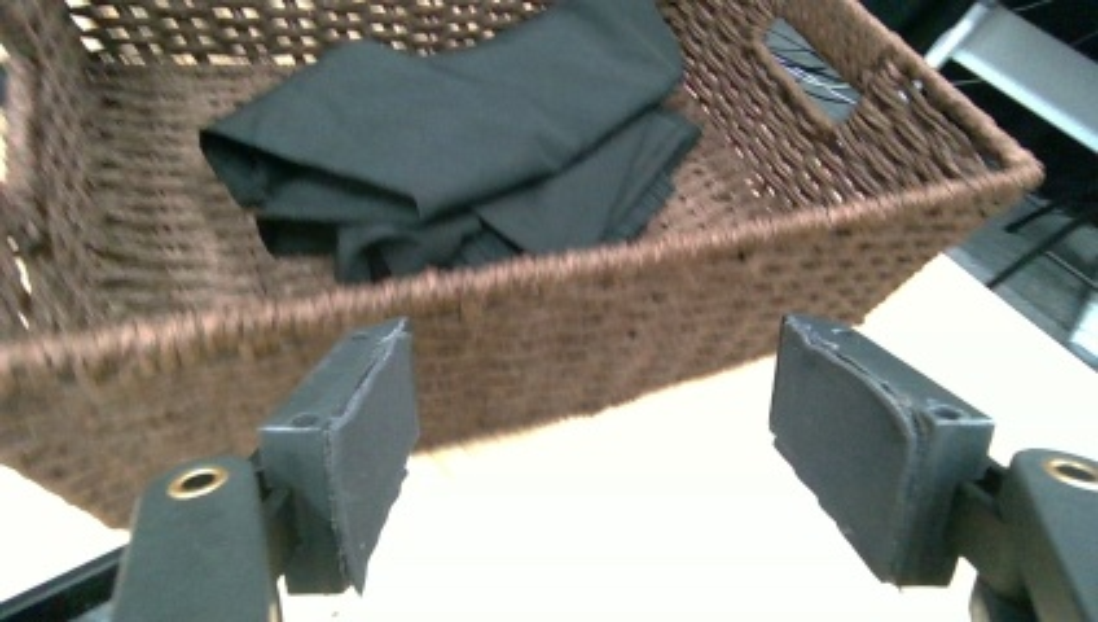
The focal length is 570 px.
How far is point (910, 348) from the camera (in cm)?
34.3
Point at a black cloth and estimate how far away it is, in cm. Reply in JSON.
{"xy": [477, 154], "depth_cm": 26.7}
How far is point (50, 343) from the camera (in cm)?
11.3
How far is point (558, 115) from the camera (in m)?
0.302
